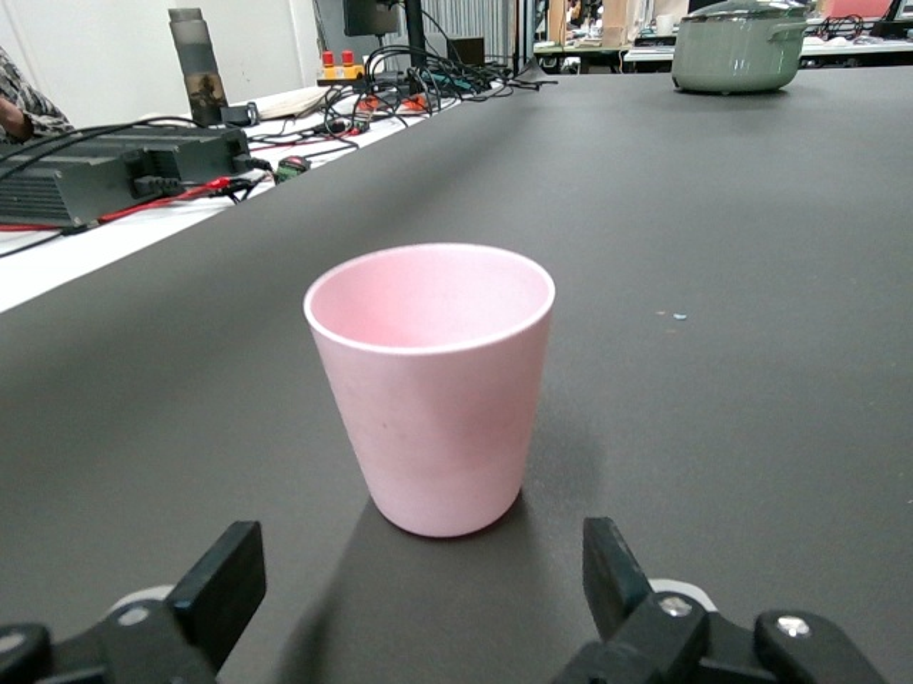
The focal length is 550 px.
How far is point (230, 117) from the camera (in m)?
1.10
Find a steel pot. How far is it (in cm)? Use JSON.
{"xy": [736, 46], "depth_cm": 105.4}
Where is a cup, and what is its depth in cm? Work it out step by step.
Pixel: (430, 331)
Endpoints: (410, 245), (503, 511)
Apparent size = sqrt((503 - 410)^2 + (511 - 245)^2) = 282 px
Actual size: about 9.9 cm
Distance = focal length * actual size / apparent size = 550 * 9.9 / 282 = 19.3 cm
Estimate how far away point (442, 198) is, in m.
0.55
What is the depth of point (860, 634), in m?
0.15
